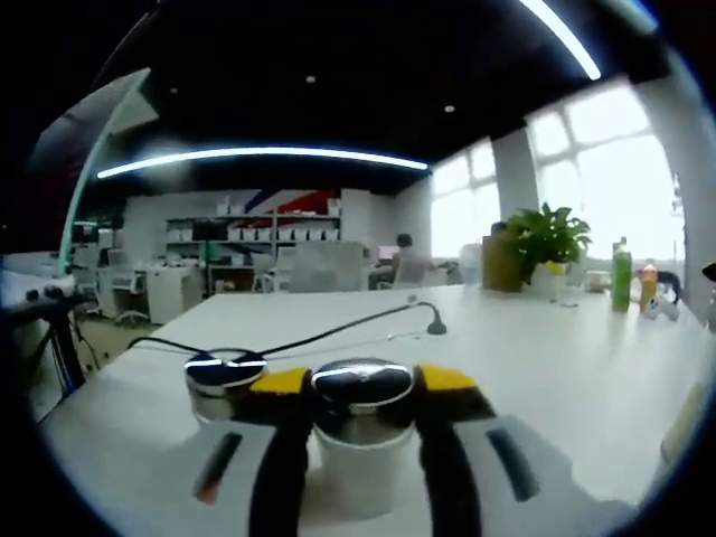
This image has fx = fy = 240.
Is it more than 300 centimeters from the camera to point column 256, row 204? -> Yes
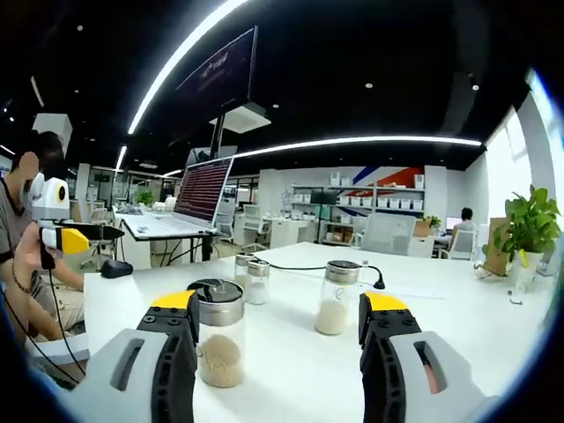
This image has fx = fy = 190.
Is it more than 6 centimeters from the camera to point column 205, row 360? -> Yes
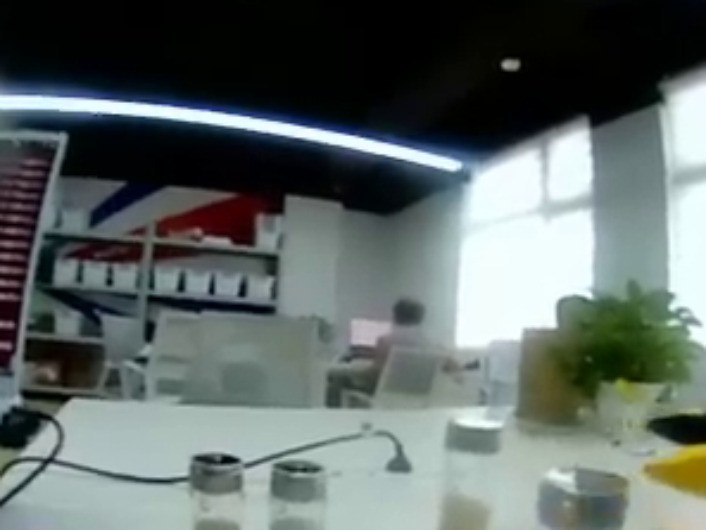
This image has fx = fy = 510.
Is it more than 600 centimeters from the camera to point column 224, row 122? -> No
